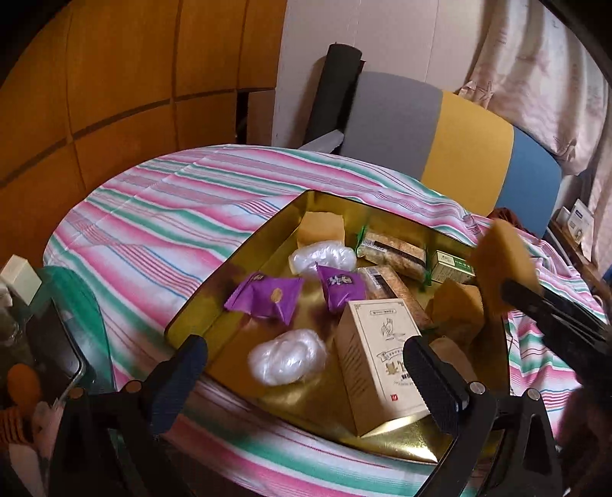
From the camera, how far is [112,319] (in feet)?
0.623

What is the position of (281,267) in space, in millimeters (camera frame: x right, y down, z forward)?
(-26, 1, 272)

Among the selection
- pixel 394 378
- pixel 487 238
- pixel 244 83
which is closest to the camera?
pixel 394 378

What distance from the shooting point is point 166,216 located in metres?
0.314

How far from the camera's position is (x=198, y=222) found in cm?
31.6

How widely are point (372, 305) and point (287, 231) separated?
0.167 meters

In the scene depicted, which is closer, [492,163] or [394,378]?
[394,378]

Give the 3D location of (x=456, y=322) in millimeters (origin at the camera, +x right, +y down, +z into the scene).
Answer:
(156, 56, 200)

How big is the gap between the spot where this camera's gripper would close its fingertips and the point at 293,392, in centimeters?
7.9

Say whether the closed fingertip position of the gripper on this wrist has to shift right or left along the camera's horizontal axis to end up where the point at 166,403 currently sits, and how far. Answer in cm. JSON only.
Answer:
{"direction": "left", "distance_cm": 4.9}

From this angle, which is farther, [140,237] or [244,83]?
[244,83]

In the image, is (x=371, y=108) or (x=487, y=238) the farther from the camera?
(x=371, y=108)

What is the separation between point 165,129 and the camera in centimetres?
58.7

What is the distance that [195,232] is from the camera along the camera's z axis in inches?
11.93

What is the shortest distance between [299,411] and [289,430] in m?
0.018

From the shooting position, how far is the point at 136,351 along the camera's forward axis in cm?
17.3

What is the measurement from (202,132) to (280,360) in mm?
938

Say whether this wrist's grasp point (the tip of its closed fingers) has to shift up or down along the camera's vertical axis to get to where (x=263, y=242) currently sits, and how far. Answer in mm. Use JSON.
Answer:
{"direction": "up", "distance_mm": 61}

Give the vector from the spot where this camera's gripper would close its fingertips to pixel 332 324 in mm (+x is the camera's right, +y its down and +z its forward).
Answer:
(28, 21, 92)

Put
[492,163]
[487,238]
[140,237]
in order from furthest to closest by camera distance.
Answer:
[492,163]
[140,237]
[487,238]

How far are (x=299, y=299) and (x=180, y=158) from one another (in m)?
0.542

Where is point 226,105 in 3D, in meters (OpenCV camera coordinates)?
(-0.336, -0.700, 0.800)

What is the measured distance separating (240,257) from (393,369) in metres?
0.163

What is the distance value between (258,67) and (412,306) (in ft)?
4.073

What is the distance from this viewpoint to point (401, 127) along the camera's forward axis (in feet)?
2.590

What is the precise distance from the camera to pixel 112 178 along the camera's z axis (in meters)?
0.434

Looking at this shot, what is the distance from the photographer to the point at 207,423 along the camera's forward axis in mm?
143
